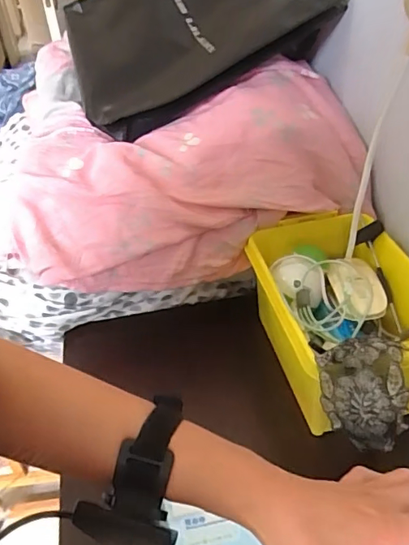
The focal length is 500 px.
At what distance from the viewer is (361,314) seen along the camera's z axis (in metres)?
0.681

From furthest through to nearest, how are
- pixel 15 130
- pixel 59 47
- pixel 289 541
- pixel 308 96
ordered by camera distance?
pixel 15 130
pixel 59 47
pixel 308 96
pixel 289 541

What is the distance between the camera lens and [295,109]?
77.3cm

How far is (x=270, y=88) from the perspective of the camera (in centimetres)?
81.3

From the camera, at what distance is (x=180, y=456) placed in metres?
0.327

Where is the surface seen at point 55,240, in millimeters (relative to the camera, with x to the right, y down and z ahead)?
(-215, -47, 700)

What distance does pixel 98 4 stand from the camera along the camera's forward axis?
0.964 metres

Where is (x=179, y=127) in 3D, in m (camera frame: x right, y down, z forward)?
(-0.041, -0.231, 0.784)

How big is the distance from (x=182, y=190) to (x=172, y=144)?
0.081 meters

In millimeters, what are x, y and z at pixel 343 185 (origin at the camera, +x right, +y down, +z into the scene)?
(213, -135, 781)

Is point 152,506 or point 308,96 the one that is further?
point 308,96

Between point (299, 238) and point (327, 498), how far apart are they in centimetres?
50.2

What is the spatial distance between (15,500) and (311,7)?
131.2 centimetres

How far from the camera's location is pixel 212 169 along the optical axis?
0.728 m

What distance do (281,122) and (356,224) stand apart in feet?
0.616

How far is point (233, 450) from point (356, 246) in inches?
19.25

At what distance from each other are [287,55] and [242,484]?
0.800 metres

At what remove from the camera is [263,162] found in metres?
0.732

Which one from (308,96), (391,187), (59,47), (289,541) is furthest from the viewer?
(59,47)

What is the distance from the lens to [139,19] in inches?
36.65

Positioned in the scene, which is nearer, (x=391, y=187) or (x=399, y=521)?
(x=399, y=521)

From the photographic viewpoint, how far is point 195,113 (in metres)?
0.801
